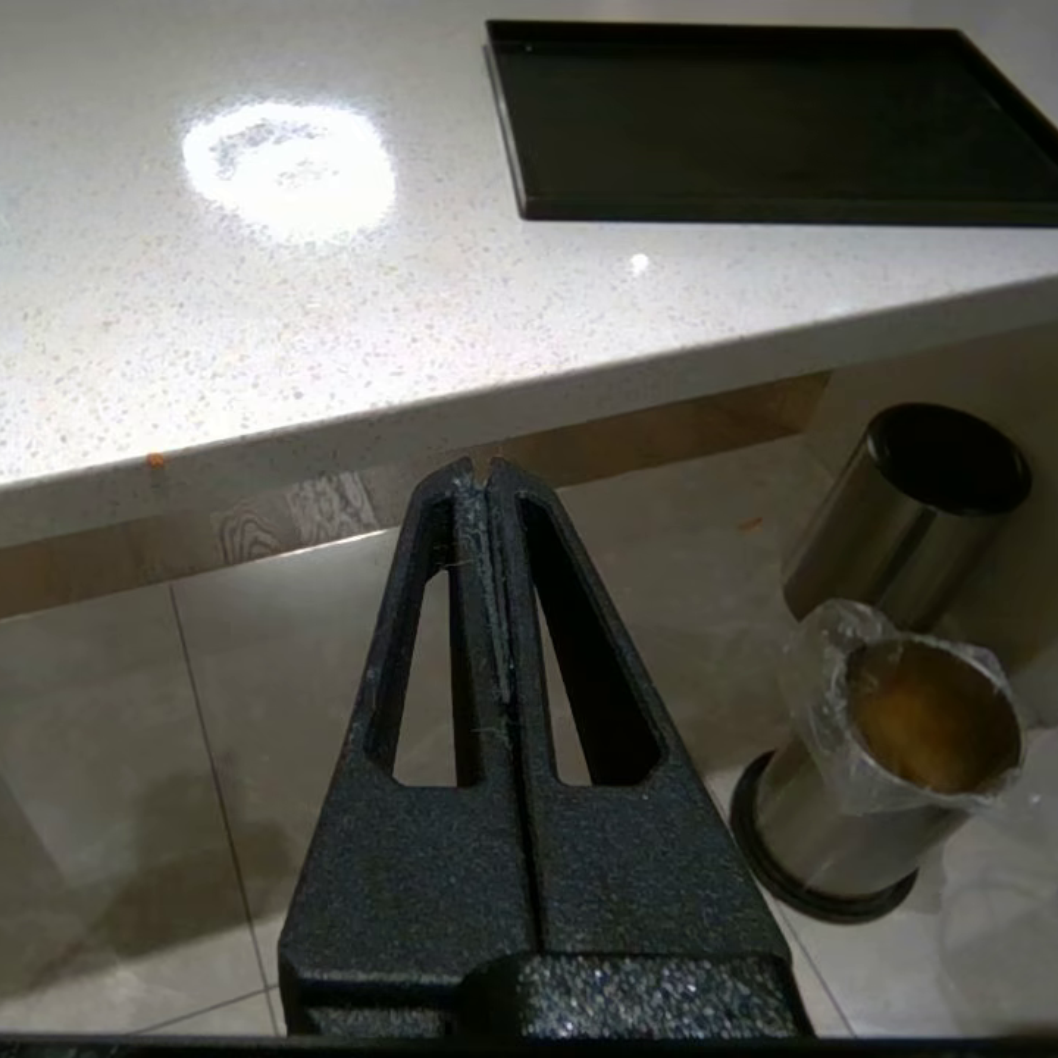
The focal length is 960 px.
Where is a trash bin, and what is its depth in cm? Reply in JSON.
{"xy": [923, 497], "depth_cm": 130.6}
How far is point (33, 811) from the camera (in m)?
1.221
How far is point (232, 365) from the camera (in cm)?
45.8
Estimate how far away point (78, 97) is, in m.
0.639
